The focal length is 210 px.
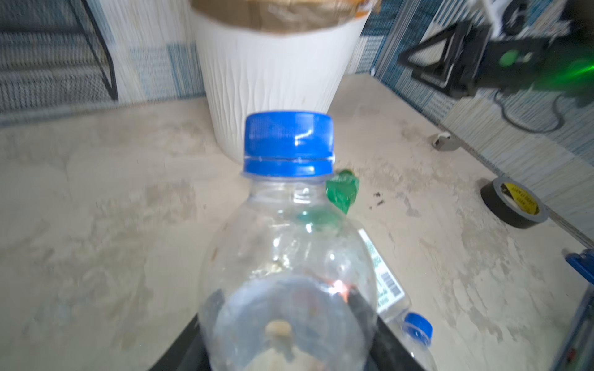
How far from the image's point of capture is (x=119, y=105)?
0.448 m

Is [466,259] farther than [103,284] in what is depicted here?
Yes

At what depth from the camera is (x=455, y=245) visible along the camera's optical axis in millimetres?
378

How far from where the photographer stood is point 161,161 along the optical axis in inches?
14.94

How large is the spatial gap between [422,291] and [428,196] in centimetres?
19.8

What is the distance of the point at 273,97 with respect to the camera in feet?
0.917

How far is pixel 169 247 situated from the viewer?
0.295 metres

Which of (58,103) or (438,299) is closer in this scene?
(438,299)

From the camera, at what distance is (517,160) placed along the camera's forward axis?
0.528 meters

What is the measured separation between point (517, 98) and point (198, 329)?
0.761m

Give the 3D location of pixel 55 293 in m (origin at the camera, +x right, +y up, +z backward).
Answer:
(-0.270, -0.127, -0.244)

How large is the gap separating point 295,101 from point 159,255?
0.897 ft

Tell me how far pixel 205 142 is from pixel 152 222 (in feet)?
0.579

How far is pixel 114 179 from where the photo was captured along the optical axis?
343 millimetres

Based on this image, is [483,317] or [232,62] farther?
[483,317]

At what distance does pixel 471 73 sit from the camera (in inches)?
10.63

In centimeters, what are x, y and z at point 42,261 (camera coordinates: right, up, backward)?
(-30.4, -9.8, -26.0)

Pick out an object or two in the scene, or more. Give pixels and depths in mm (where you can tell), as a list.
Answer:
- bin (273, 81): 261 mm
- clear blue-capped bottle (290, 237)
- black tape roll (511, 207): 416 mm
